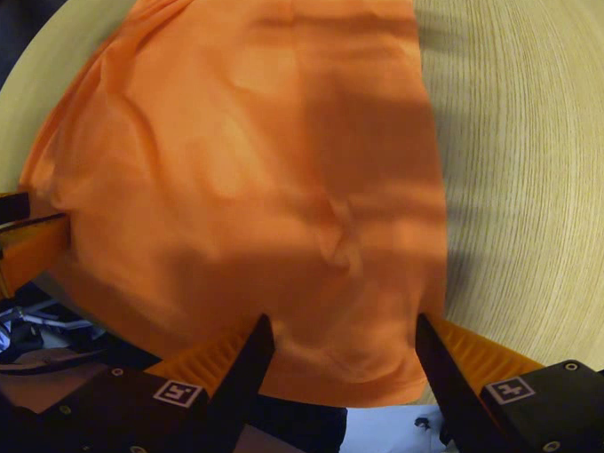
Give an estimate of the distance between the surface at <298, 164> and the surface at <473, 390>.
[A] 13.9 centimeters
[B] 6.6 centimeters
A
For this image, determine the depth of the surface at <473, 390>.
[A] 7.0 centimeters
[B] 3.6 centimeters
A
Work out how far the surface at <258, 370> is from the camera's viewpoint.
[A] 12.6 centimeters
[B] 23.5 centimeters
A
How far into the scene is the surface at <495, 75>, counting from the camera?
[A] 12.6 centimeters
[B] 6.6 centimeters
A
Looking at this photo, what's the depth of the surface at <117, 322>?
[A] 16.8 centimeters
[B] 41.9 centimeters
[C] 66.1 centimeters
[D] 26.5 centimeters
A
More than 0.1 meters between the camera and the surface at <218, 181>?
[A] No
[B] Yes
B
